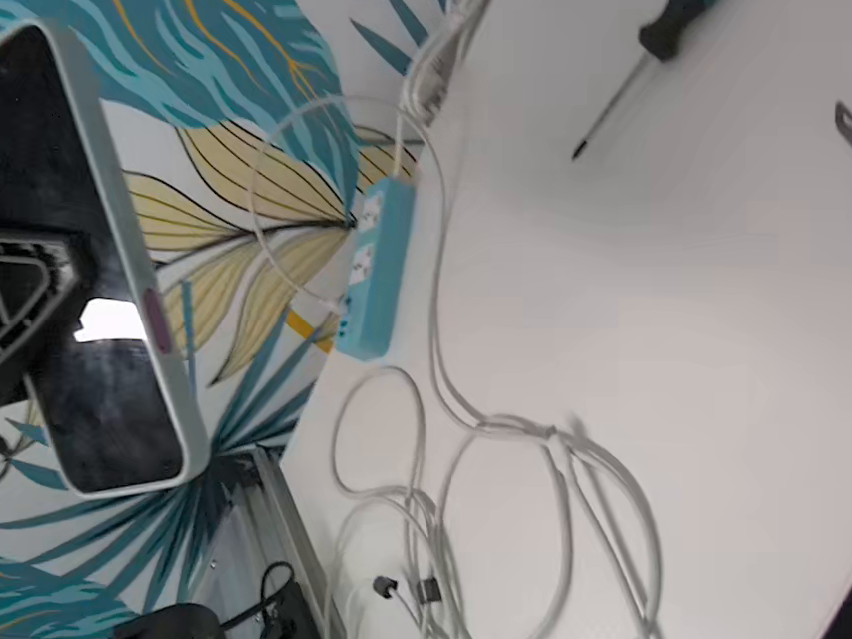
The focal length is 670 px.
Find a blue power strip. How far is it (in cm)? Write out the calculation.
Position in the image: (368, 319)
Edges: (361, 360), (389, 177)
Size in the image = sqrt((389 - 361)^2 + (360 - 177)^2) = 185 px
Real size: about 16.4 cm
Distance from the camera = focal length * real size / size in the image = 670 * 16.4 / 185 = 59.4 cm
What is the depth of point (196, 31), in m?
0.599
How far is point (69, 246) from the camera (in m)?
0.215
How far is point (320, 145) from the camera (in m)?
0.689
